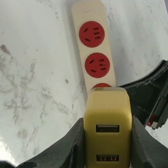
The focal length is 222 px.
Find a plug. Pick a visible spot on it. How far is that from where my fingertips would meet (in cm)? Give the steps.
Where the fingertips would meet: pixel (108, 123), depth ≈ 14.9 cm
Plug: pixel (107, 137), depth ≈ 12.0 cm
Ahead = object depth − fingertip depth = 12.0 − 14.9 = -2.9 cm
Right of the fingertips ≈ -0.1 cm
Down from the fingertips ≈ 0.4 cm
Distance = √(ahead² + right² + down²) = √((-2.9)² + (-0.1)² + 0.4²) = 2.9 cm
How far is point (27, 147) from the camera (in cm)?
28.6
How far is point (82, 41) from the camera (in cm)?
31.5
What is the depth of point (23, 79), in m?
0.283
